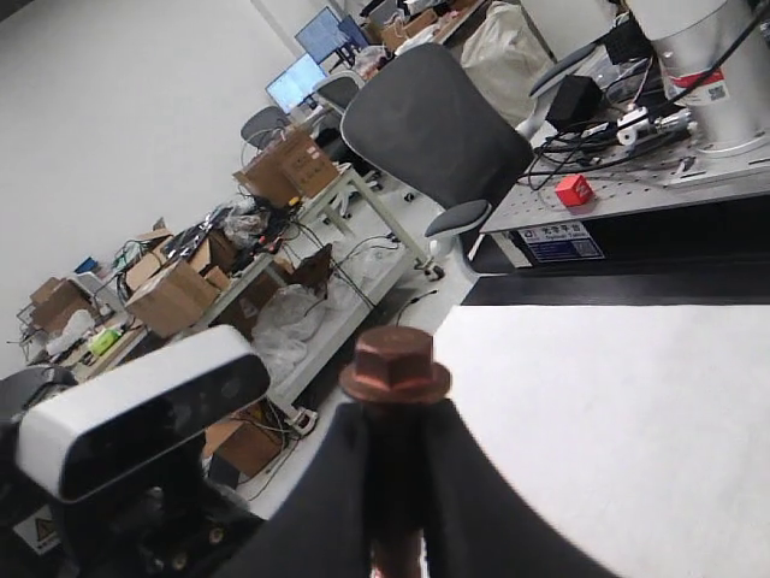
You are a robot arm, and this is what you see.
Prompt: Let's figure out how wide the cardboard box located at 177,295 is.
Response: 27.2 centimetres

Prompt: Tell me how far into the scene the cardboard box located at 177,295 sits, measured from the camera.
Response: 212.6 centimetres

